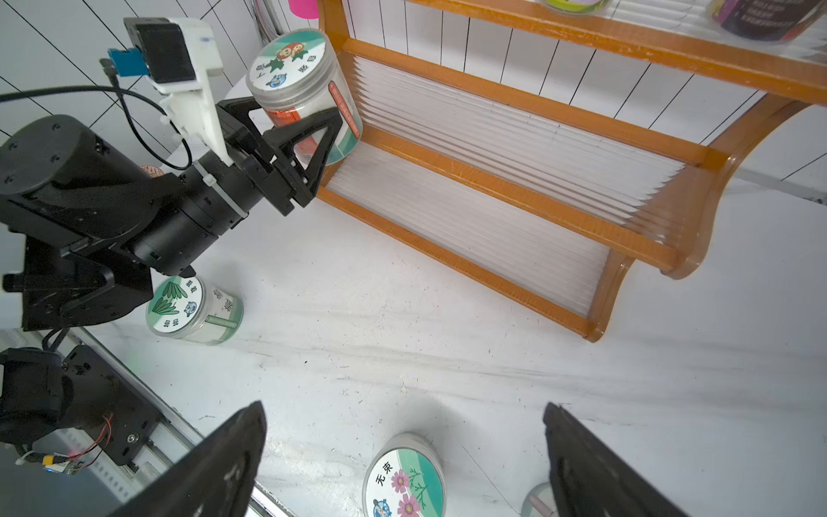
### Give the distance from the end effector fingertips to the flower-lidded jar seen at (405, 483). Use a full sentence.
The gap between the jaw tips and the flower-lidded jar seen at (405, 483) is about 0.244 m.

### Could you work out the full three-part move from my fingertips to the seed container seen at (293, 63)? Use a full sentence.
For the jaws to reach the seed container seen at (293, 63), they need to travel 0.104 m to the left, 0.120 m up and 0.258 m forward.

